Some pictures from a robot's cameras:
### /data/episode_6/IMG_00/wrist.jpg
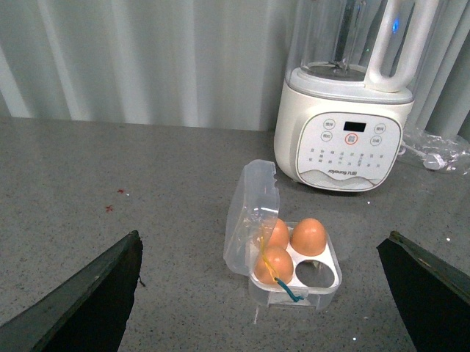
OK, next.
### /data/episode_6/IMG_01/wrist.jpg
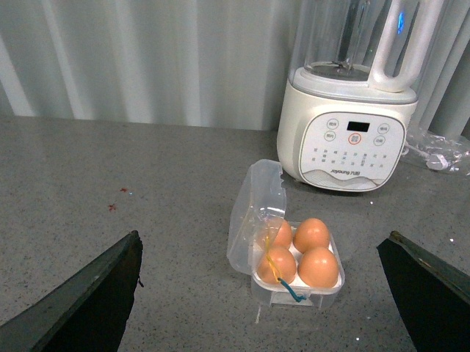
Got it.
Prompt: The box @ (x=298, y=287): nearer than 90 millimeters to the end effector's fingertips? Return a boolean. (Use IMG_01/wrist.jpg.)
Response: False

